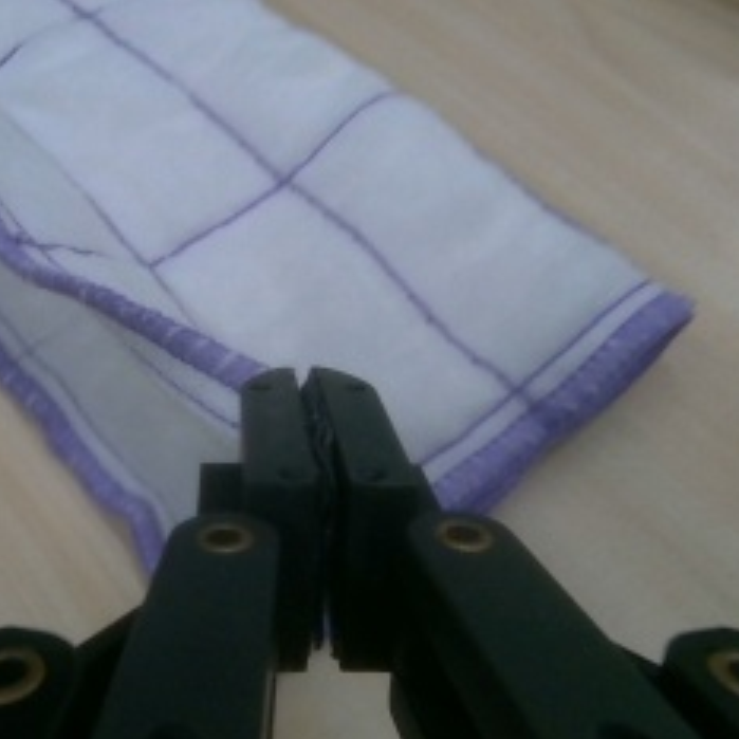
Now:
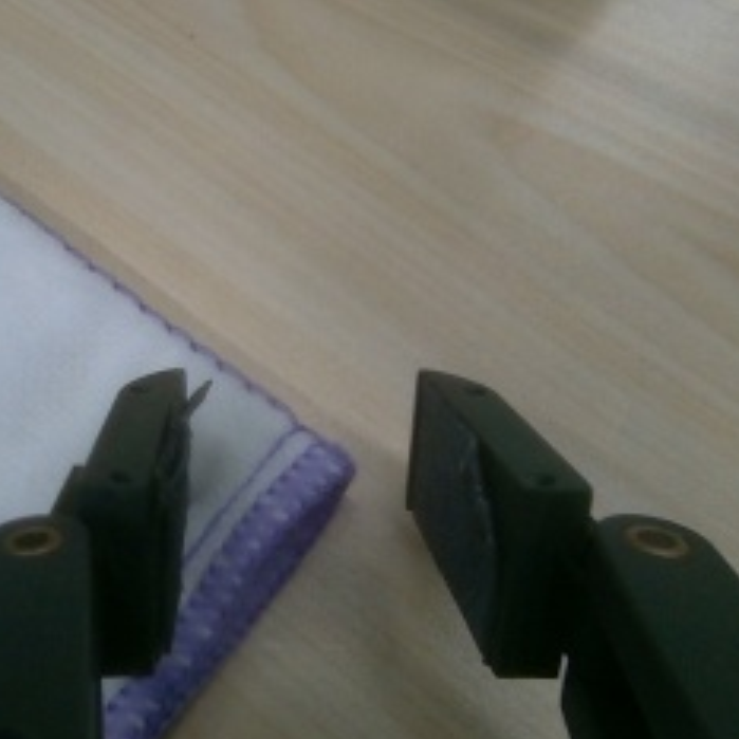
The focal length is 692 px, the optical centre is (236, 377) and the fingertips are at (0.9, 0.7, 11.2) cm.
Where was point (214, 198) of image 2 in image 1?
[562, 140]
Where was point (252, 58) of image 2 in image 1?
[585, 54]
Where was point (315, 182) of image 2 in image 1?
[637, 143]
